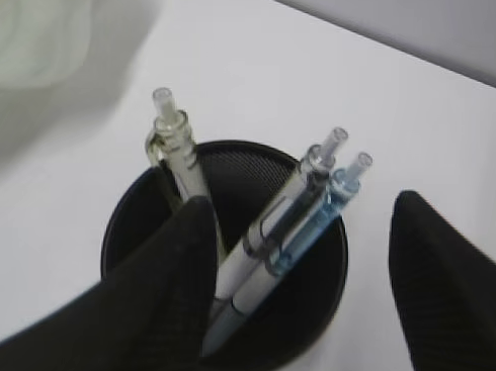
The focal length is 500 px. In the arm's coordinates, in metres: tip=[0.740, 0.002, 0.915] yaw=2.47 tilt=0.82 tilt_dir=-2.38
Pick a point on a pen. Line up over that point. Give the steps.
Pen: pixel (344, 184)
Where the gripper would land: (274, 266)
Error right in the image ≈ 0.020 m
Error up in the image ≈ 0.023 m
Image right, in the arm's axes = (cos(yaw), sin(yaw)) = (cos(2.47), sin(2.47)) = (-0.783, 0.622)
Image up, in the arm's axes = (-sin(yaw), cos(yaw)) = (-0.622, -0.783)
Move = error right × image right + error up × image up = 0.020 × (-0.783, 0.622) + 0.023 × (-0.622, -0.783) = (-0.030, -0.006) m
Target = tip + move = (0.740, 0.002) + (-0.030, -0.006) = (0.710, -0.004) m
Length of the move = √((-0.030)² + (-0.006)²) = 0.031 m
Lined up before moving (within 0.02 m)? 0.031 ≥ 0.02, so no
